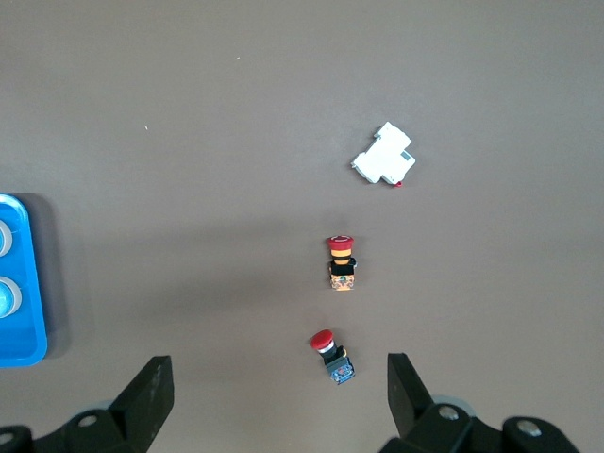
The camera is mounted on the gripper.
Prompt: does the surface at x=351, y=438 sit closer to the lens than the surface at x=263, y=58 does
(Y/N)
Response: N

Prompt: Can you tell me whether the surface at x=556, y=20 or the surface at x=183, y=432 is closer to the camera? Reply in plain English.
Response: Comparing the surface at x=556, y=20 and the surface at x=183, y=432, the smaller distance from the camera belongs to the surface at x=556, y=20.

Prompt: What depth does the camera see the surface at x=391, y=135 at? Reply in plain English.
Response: The camera sees the surface at x=391, y=135 at a depth of 50.1 cm.

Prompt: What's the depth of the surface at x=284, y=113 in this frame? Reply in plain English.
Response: From the viewpoint of this photo, the surface at x=284, y=113 is 52.9 cm away.

